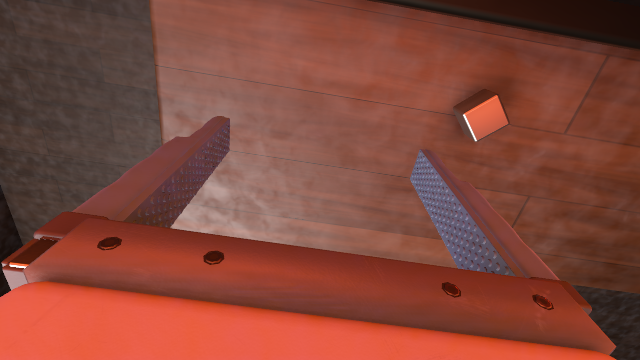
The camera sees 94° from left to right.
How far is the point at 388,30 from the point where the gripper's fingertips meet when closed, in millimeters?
265

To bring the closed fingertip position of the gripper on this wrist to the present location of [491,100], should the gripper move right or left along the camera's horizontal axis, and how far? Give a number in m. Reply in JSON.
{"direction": "right", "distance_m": 0.219}

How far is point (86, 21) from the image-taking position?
1.150 m

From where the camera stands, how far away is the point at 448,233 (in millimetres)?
150

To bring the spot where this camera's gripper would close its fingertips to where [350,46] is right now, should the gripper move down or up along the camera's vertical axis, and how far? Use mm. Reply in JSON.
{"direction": "up", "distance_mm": 156}

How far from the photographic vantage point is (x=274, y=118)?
44.4cm

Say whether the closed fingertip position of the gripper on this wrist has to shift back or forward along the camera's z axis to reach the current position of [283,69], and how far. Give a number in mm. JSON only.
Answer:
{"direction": "forward", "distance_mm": 205}

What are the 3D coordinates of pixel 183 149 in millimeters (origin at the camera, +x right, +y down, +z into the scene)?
(-65, -15, 143)

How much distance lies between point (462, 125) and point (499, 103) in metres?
0.053

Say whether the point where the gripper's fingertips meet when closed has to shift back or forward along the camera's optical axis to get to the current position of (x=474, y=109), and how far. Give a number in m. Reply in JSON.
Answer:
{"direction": "forward", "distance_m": 0.187}

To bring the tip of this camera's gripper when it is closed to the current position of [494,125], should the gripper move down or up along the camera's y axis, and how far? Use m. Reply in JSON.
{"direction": "up", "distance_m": 0.052}

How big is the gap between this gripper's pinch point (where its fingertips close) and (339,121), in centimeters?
24.8

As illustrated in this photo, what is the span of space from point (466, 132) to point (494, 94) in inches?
2.43

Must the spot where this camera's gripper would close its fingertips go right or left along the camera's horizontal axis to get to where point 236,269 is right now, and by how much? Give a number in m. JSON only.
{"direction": "left", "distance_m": 0.022}

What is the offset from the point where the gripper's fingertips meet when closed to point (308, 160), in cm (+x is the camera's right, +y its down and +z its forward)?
(-2.1, -1.0, 26.8)

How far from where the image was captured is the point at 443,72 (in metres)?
0.411

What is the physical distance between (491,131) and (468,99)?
54 millimetres

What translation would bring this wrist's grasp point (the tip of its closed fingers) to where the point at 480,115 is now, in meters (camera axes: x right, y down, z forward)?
(0.210, -0.065, 0.190)

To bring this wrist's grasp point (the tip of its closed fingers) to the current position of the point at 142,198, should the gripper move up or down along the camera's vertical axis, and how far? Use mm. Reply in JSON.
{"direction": "down", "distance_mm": 27}

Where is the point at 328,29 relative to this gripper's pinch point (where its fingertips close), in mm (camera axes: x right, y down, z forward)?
(8, -174, 182)
